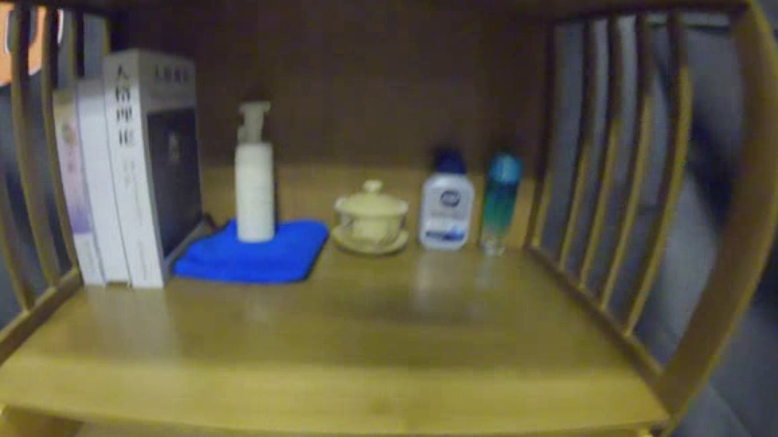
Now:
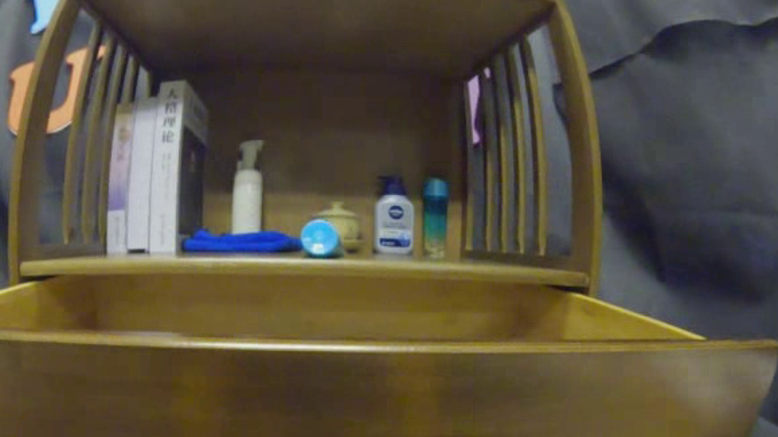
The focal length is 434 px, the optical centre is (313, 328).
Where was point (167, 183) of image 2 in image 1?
[136, 200]
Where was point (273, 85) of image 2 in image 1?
[280, 18]
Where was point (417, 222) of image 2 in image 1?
[475, 209]
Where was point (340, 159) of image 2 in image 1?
[378, 123]
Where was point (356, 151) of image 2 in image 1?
[400, 112]
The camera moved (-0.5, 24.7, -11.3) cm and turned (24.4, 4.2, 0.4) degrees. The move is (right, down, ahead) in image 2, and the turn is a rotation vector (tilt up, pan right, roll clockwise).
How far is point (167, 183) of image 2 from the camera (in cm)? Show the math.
Match in image 1: (136, 200)
Lens distortion: too large to triangulate
Estimated depth ≈ 50.3 cm
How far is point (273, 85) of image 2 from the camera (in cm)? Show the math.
Match in image 1: (280, 18)
Lens distortion: too large to triangulate
Estimated depth ≈ 61.3 cm
